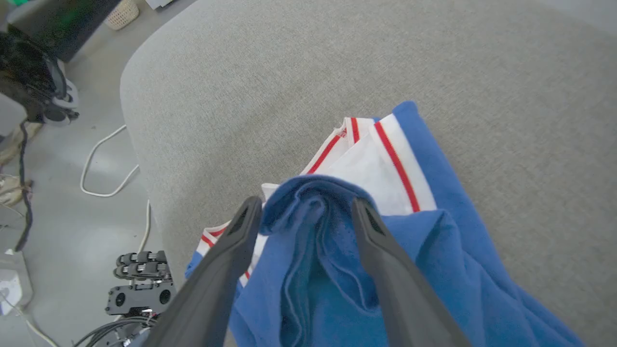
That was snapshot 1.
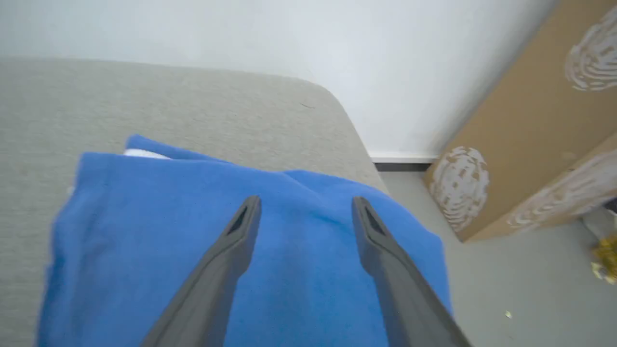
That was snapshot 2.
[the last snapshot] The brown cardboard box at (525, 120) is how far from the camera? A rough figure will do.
567 millimetres
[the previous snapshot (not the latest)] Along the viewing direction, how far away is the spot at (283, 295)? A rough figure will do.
137 millimetres
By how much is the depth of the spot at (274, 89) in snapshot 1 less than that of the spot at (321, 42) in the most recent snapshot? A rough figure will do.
253 millimetres
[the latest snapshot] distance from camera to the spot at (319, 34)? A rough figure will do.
479 millimetres
